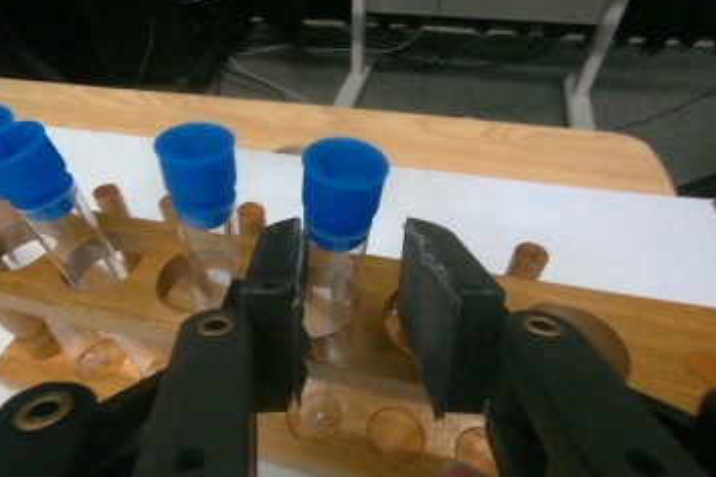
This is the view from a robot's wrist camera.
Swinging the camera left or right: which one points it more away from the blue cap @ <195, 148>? right
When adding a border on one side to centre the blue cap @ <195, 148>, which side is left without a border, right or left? right
